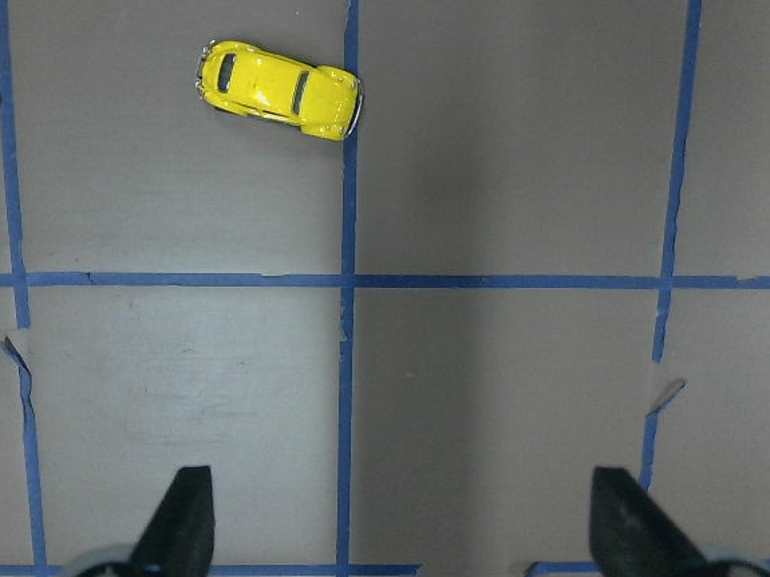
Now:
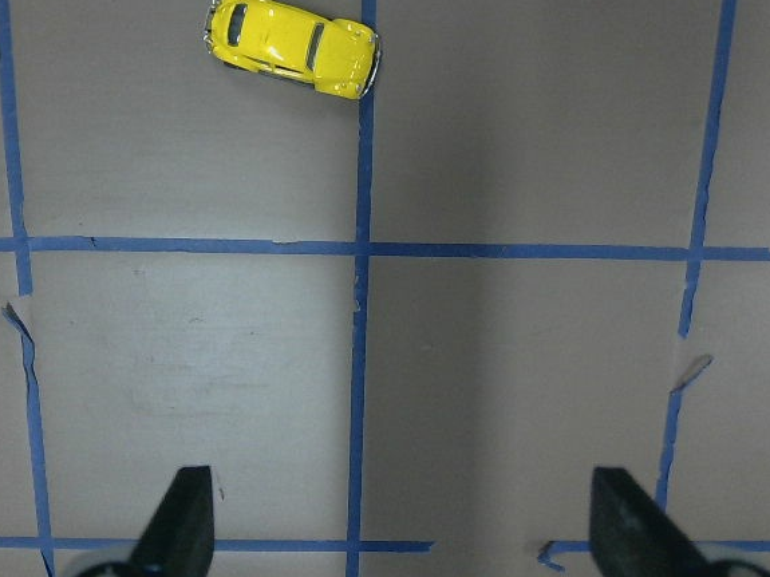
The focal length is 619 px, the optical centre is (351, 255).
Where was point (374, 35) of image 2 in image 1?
[356, 81]
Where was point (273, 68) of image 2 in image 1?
[261, 113]
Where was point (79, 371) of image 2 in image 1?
[75, 402]
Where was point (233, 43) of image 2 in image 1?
[223, 89]
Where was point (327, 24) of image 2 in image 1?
[311, 71]
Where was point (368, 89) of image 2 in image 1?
[352, 130]
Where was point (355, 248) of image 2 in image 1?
[341, 280]
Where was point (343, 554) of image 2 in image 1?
out of view
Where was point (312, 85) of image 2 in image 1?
[298, 127]
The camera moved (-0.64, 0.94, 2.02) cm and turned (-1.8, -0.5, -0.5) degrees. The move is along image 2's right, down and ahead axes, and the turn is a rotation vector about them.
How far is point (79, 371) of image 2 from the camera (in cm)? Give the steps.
Same point in image 1: (75, 402)
Lens distortion: small
With the camera's turn undone = (75, 402) rotated by (1.8, 0.5, 0.5) degrees = (82, 379)
Shift in y = 379 − 371 = 8 px, too small to triangulate
Estimated depth ≈ 46.1 cm
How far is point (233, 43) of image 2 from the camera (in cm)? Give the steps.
Same point in image 1: (223, 89)
Lens distortion: small
With the camera's turn undone = (223, 89) rotated by (1.8, 0.5, 0.5) degrees = (229, 67)
Shift in y = 67 − 43 = 24 px
Pixels from centre = 67 − 255 = -188 px
Depth = (focal length × move down − pixels from centre × move ahead) / shift = (619 × 0.94 − (-188) × 2.02) / 24 = (581.86 − (-379.76)) / 24 = 961.62 / 24 = 40.1 cm
